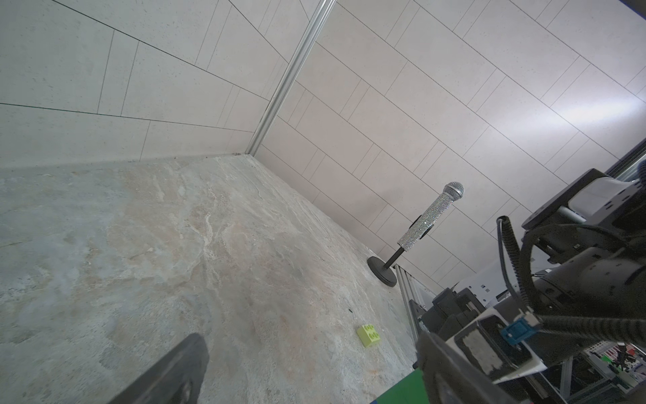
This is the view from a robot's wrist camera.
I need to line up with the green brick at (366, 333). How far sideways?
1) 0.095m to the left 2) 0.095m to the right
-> 2) 0.095m to the right
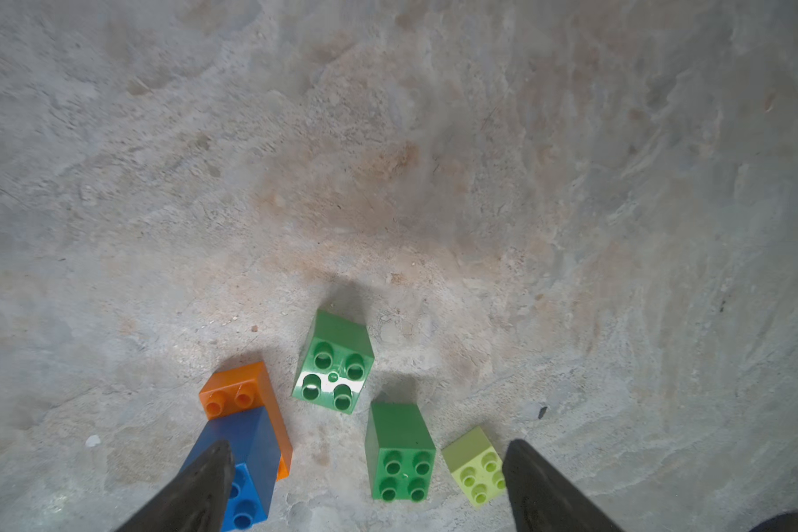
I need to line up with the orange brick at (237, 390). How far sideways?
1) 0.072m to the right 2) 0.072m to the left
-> 2) 0.072m to the left
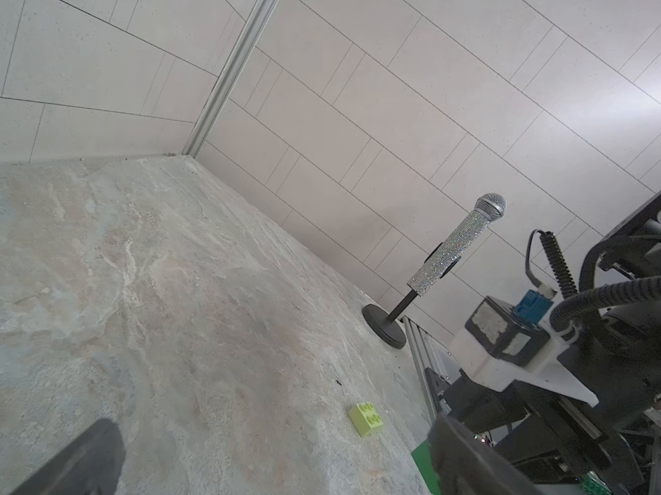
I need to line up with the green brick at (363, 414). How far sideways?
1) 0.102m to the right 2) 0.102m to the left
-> 1) 0.102m to the right
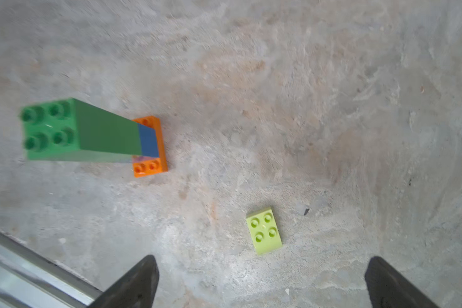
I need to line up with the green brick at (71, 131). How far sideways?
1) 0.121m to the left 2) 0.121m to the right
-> 1) 0.121m to the left
